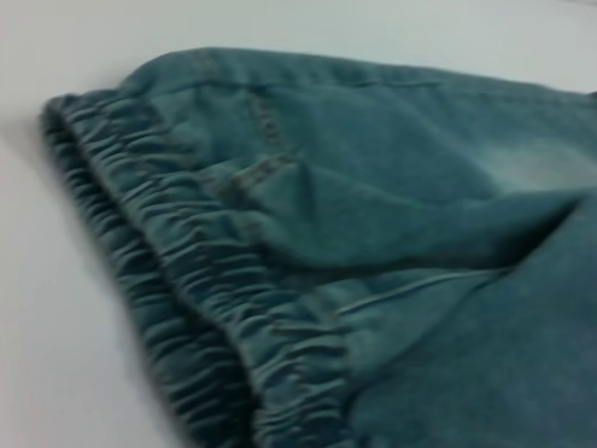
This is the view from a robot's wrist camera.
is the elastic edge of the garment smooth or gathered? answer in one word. gathered
The spot at pixel (78, 185) and the spot at pixel (550, 370): distance (mm)? 199 millimetres
How far would I have to move to get from the waist at (208, 302) to the spot at pixel (83, 291) in a straight line (mm)? 44 millimetres
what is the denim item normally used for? it's normally worn as clothing.
The waist at (208, 302) is less than 110 millimetres from camera, true? no
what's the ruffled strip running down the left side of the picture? it's the elastic waistband of a denim garment.
